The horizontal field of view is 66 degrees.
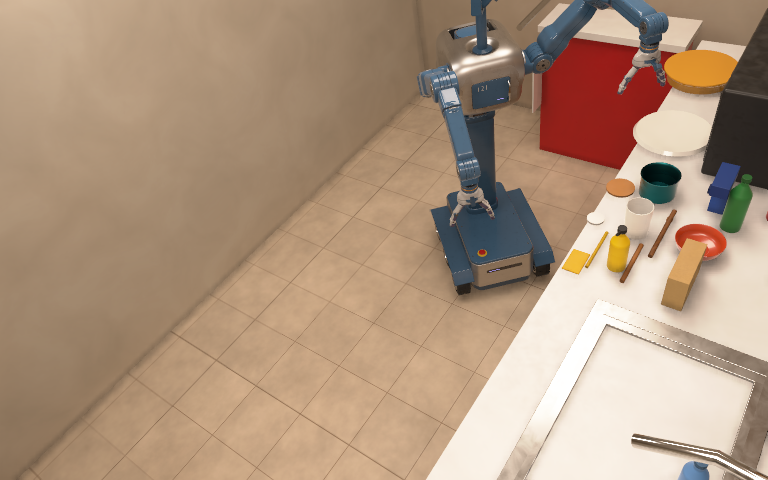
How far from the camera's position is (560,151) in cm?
375.1

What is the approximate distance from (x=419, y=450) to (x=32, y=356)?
1780 mm

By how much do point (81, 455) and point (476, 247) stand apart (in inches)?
85.13

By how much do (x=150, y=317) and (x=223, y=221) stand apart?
2.120 ft

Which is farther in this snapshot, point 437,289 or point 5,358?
point 437,289

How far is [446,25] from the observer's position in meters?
4.120

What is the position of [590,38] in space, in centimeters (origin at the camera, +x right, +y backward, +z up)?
(109.2, -310.9, 106.6)

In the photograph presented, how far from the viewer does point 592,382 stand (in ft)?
5.482

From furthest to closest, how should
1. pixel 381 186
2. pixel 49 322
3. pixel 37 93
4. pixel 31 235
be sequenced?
1. pixel 381 186
2. pixel 49 322
3. pixel 31 235
4. pixel 37 93

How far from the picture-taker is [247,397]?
9.466ft

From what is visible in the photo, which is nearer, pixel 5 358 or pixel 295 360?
pixel 5 358

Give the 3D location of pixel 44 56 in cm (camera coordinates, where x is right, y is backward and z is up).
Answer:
(-131.8, -228.1, 71.2)

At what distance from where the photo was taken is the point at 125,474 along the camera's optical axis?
8.872 feet

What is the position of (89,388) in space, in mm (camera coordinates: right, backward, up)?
(-1477, -2948, -745)

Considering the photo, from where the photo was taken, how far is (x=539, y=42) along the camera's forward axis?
91.80 inches

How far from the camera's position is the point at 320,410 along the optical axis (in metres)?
2.769

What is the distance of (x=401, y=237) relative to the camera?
3.484m

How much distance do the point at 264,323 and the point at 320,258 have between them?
521 millimetres

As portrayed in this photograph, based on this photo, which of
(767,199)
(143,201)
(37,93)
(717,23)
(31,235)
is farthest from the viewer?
(717,23)

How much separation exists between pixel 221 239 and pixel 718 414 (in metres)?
2.597

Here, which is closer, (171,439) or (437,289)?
(171,439)

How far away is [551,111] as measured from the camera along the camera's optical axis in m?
3.587

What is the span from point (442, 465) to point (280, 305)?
6.101 ft
